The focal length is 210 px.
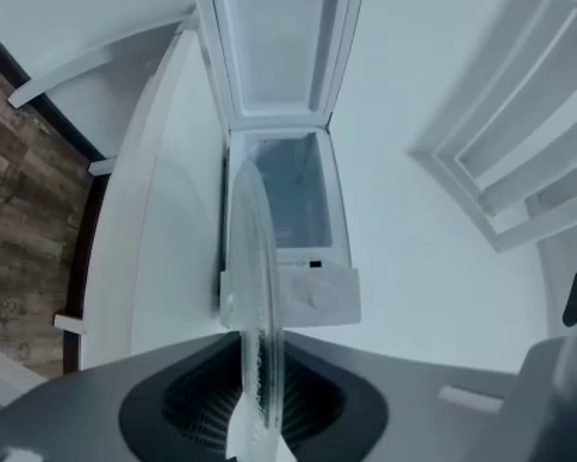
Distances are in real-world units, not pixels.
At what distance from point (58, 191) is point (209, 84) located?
82.0 cm

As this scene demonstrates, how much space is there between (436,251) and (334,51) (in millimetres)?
841

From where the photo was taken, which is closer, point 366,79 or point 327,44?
point 327,44

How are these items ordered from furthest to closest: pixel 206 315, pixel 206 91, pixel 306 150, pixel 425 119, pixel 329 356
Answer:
pixel 425 119, pixel 306 150, pixel 206 91, pixel 206 315, pixel 329 356

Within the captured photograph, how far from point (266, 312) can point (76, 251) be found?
41.79 inches

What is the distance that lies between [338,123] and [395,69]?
288 millimetres

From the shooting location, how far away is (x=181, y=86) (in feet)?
0.664

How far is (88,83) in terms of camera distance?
404 millimetres

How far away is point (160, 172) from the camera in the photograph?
0.164 m

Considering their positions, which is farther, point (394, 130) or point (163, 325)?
point (394, 130)

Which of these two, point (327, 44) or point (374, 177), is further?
point (374, 177)

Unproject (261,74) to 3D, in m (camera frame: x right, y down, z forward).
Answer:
(-0.041, -0.293, 0.342)

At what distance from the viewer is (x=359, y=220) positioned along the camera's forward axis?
811 millimetres

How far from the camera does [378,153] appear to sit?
93.9 cm

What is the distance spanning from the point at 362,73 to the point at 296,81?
372mm

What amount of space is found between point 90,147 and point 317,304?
3.521ft

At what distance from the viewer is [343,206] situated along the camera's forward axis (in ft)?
1.417

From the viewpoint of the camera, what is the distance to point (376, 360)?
7.3 cm

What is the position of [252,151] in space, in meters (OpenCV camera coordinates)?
(-0.092, -0.216, 0.548)

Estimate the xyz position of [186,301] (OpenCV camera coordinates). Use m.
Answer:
(-0.111, 0.080, 0.209)

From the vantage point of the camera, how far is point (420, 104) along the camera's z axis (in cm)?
70.4

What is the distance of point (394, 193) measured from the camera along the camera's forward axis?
0.880 metres

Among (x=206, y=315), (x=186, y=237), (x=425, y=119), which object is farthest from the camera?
(x=425, y=119)
